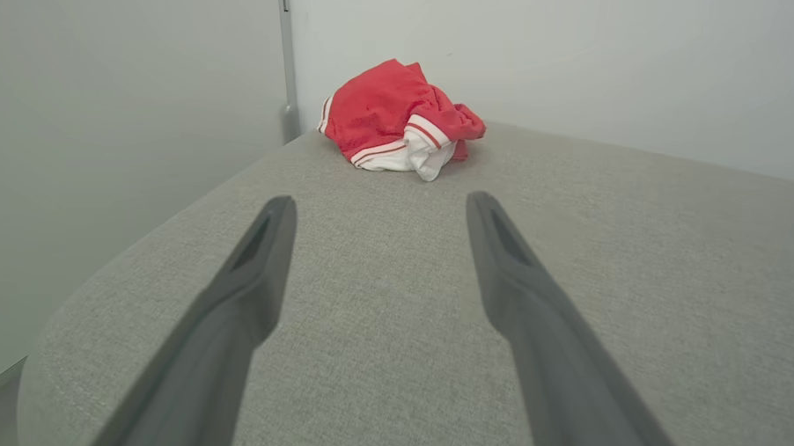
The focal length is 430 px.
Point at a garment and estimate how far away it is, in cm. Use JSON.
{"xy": [414, 120], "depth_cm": 40.0}
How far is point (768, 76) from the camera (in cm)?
58.7
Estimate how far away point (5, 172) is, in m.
0.462
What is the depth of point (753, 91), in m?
0.603
